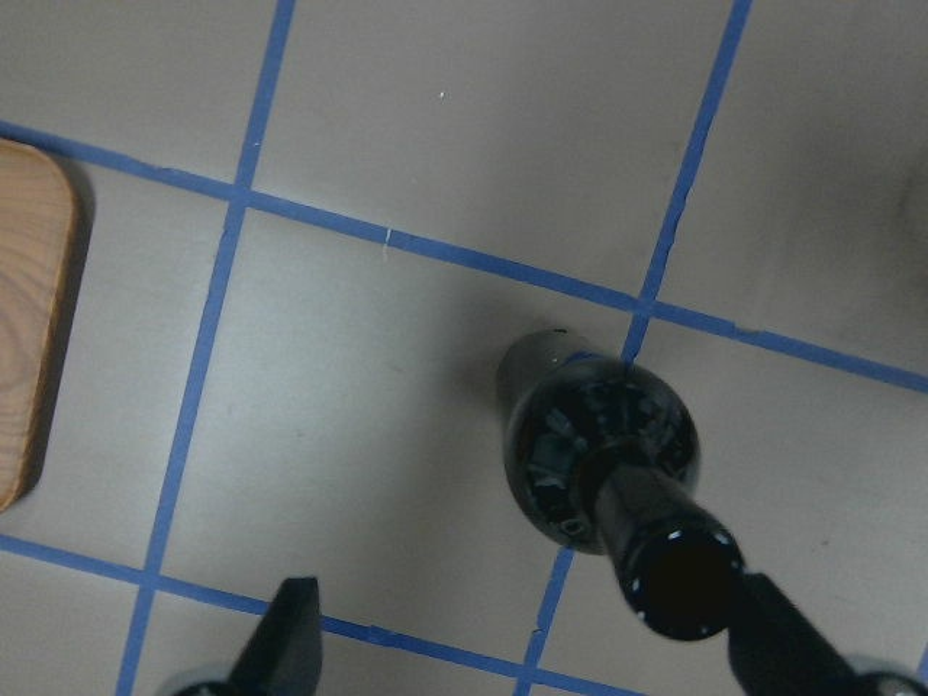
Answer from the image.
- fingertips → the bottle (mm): 69
